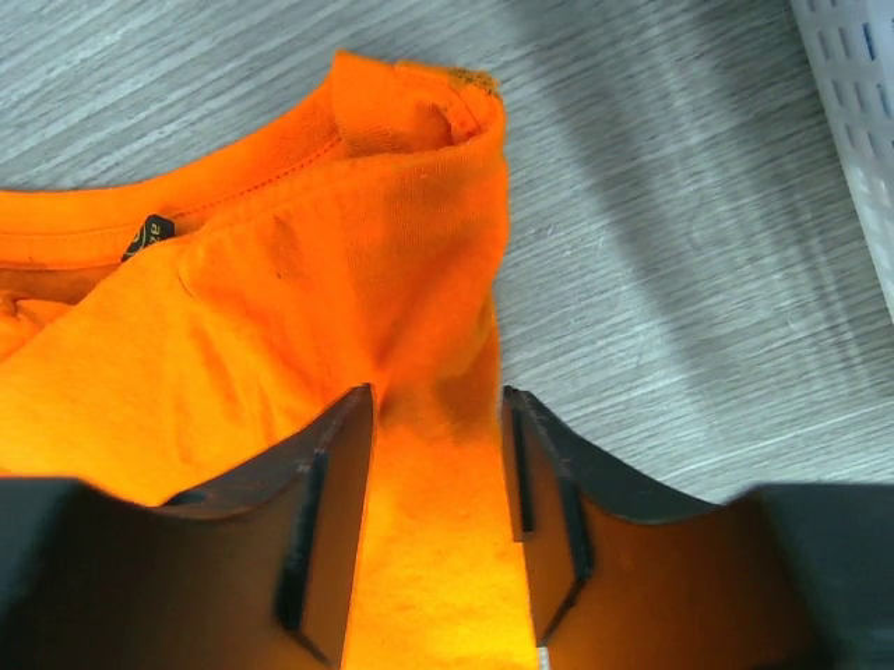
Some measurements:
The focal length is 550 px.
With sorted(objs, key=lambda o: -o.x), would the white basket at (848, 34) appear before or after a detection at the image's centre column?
Before
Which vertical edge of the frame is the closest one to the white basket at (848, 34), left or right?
Right
